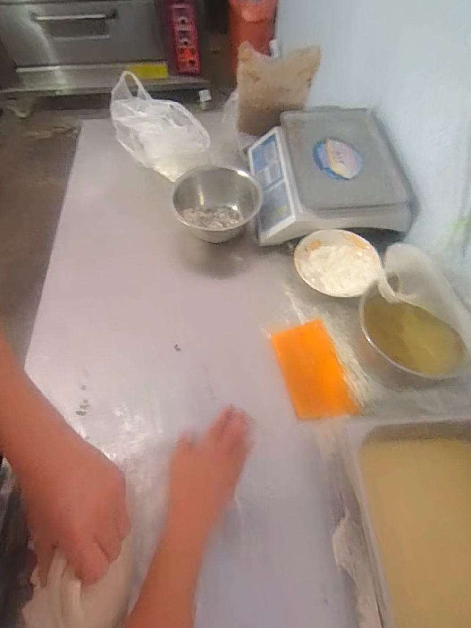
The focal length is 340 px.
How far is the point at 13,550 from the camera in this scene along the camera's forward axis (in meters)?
0.501

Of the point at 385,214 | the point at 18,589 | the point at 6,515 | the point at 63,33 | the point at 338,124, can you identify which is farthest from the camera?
the point at 63,33

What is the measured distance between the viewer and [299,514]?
1.860ft

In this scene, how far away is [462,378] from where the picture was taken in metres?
0.559

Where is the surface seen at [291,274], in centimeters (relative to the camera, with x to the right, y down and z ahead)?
(12.4, -8.8, 75.1)

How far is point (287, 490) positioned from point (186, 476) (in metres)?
0.191

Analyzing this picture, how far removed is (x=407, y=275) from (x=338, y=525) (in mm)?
419

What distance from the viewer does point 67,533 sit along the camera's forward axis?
307mm

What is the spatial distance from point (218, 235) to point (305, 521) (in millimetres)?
568

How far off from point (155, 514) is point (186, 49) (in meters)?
2.594

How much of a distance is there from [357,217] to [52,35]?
2505mm

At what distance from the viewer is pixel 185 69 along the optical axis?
2319mm

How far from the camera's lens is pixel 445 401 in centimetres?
56.0

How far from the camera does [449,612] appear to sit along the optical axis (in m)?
0.481

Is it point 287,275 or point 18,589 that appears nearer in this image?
point 18,589

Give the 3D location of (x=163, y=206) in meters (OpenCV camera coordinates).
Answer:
(-0.203, -0.301, 0.949)

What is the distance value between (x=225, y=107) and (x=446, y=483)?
101.8cm

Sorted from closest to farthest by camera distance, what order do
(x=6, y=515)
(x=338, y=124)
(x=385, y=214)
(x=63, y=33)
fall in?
(x=6, y=515) < (x=385, y=214) < (x=338, y=124) < (x=63, y=33)

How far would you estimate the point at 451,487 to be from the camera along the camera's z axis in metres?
0.603

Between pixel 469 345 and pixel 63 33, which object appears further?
pixel 63 33

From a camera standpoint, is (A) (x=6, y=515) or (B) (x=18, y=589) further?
(A) (x=6, y=515)

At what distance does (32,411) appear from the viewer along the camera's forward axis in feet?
1.134

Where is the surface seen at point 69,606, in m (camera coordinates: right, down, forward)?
(-0.146, 0.257, 0.297)
